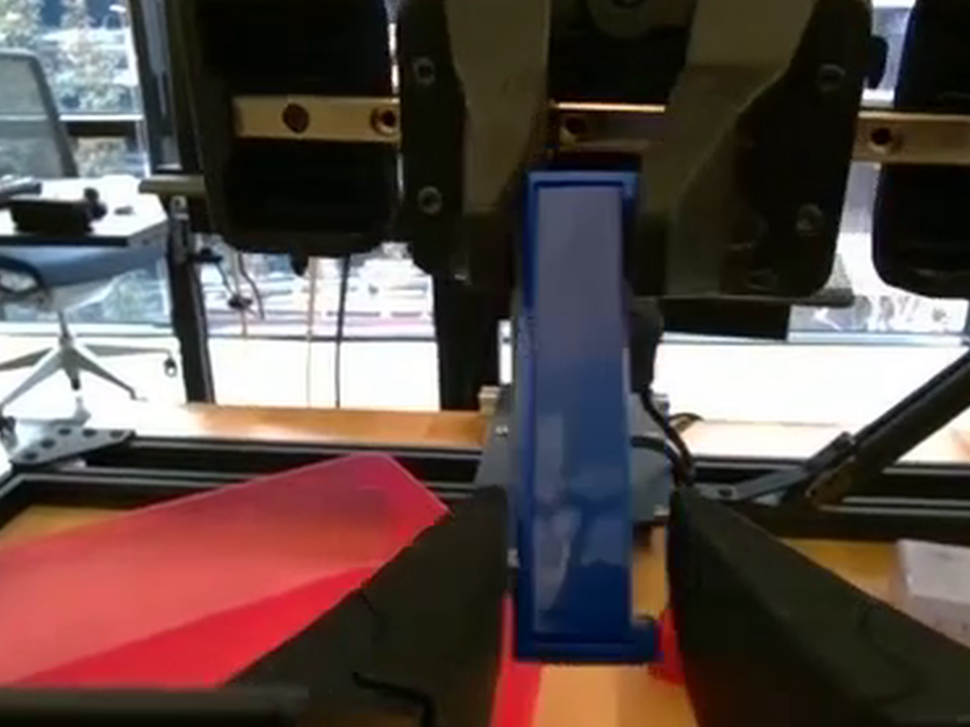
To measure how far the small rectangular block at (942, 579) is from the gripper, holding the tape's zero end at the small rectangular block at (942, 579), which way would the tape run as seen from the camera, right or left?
left
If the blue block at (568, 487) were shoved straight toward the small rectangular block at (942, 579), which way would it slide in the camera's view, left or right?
right
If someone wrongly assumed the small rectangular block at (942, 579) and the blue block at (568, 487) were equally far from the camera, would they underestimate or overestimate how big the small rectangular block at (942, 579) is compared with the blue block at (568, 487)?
underestimate
